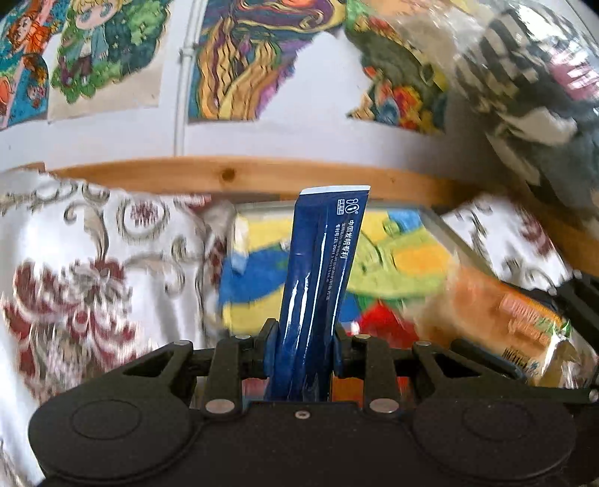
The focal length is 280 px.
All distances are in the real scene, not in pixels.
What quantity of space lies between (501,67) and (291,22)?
35.9 centimetres

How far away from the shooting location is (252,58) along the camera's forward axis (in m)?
0.389

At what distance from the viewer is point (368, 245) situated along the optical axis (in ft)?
1.388

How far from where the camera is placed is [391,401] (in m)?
0.061

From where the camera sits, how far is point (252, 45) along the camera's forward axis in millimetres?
378

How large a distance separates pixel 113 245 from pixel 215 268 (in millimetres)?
133

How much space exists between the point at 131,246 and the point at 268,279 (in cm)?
17.2

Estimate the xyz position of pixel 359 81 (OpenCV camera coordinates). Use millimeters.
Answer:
(107, -335, 446)

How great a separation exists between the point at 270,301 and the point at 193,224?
0.138 metres

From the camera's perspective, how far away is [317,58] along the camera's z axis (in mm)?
412

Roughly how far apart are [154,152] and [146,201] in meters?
0.184

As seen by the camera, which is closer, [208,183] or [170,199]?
[170,199]

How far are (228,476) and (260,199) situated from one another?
1.398 feet

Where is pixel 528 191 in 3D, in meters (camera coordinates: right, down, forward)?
(0.457, -0.134, 0.420)

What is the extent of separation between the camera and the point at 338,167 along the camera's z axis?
0.443 metres

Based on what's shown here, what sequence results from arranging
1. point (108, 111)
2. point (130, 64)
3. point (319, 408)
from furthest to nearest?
point (108, 111)
point (130, 64)
point (319, 408)

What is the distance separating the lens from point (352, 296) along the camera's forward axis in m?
0.335

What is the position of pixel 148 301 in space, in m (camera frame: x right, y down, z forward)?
(-0.147, 0.041, 0.235)

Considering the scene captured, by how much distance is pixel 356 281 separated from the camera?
35.6cm

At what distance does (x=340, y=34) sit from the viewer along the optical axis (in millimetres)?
395

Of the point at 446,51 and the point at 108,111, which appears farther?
the point at 108,111

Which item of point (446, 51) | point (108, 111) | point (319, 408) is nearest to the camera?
point (319, 408)

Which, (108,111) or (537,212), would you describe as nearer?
(108,111)
